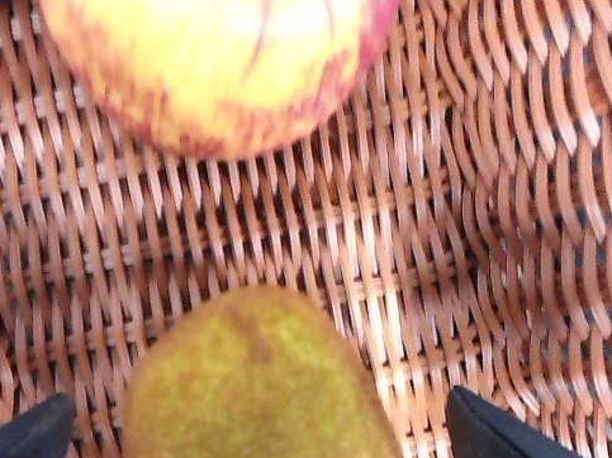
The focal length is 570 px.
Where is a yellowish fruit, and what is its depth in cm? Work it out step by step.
Position in the image: (265, 433)
Opposite edges: (123, 427), (392, 427)
Apparent size = 392 - 123 = 269 px
True size: about 5.6 cm
Distance = focal length * true size / apparent size = 570 * 5.6 / 269 = 11.9 cm
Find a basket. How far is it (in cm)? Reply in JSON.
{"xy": [506, 216], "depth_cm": 14.7}
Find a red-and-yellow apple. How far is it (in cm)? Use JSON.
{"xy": [221, 39], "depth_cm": 9.4}
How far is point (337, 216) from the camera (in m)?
0.161
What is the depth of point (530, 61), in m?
0.134
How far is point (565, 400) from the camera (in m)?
0.143
